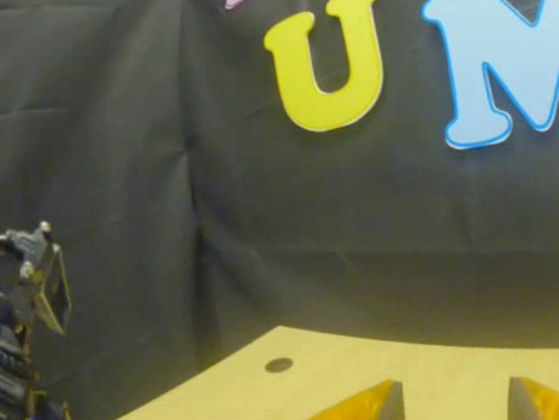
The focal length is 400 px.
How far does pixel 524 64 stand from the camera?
0.427 metres

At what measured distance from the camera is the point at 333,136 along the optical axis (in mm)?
732

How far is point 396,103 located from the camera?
61.7cm

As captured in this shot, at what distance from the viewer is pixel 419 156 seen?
1.949 ft

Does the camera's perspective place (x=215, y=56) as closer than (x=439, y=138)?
No

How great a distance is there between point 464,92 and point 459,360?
46.9 cm

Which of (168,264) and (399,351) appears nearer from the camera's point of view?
(399,351)

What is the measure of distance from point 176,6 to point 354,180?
37.34 inches

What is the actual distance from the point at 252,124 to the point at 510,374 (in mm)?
776

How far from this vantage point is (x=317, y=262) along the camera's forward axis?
2.623ft

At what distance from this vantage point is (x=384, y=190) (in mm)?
656

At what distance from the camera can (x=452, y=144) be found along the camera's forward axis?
0.544m

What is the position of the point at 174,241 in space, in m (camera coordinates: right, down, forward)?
(-0.303, 0.093, 1.059)

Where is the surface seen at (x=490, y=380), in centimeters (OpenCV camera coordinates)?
(25.6, 26.3, 41.2)

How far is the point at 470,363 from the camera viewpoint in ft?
1.549

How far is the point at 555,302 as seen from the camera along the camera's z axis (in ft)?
1.444

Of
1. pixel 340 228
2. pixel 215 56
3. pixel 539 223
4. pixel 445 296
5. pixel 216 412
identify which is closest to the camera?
pixel 539 223

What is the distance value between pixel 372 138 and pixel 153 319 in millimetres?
766

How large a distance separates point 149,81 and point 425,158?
0.856m

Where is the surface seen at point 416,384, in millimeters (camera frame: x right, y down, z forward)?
(167, 276, 467)

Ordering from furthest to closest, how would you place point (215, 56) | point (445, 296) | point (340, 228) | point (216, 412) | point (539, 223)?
1. point (215, 56)
2. point (340, 228)
3. point (445, 296)
4. point (216, 412)
5. point (539, 223)

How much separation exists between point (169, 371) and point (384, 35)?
1030mm

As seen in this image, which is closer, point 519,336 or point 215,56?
point 519,336
